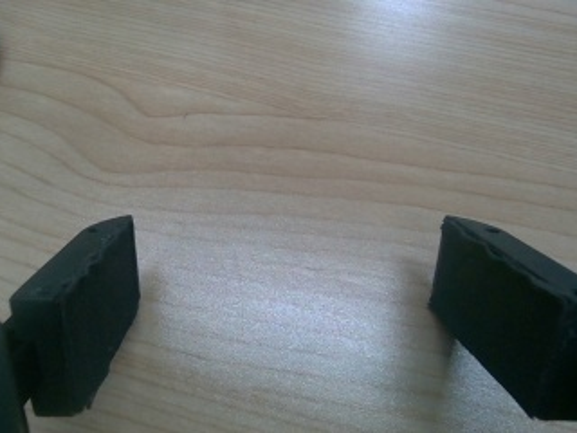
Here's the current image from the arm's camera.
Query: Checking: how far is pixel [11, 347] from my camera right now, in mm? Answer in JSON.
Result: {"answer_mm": 56}
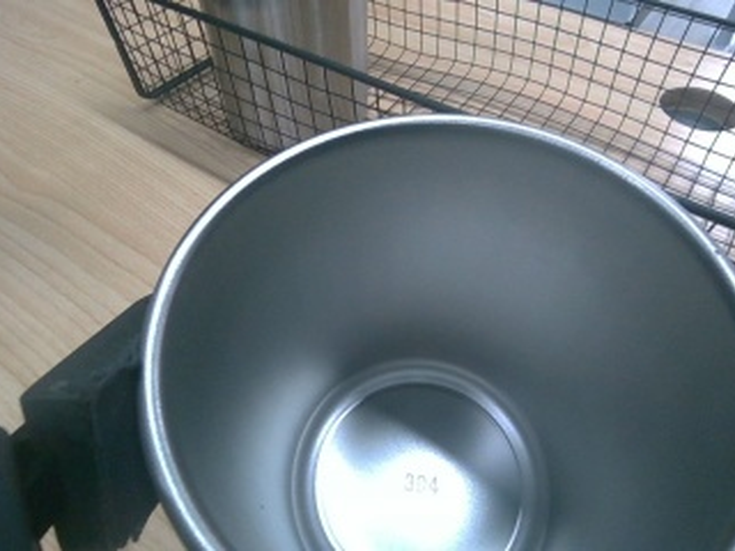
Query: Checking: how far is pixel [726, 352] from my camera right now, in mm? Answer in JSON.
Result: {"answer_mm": 68}
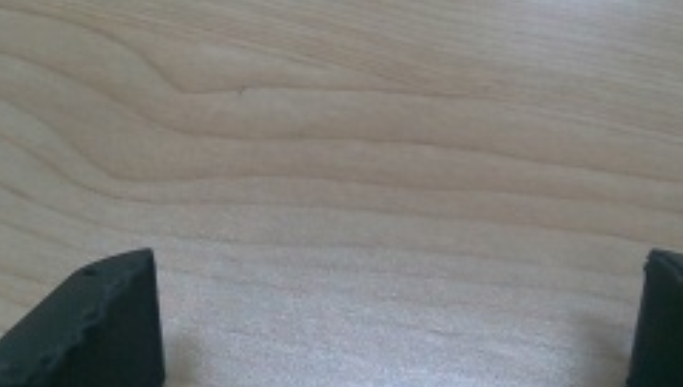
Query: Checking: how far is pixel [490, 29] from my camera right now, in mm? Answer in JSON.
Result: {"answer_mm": 147}
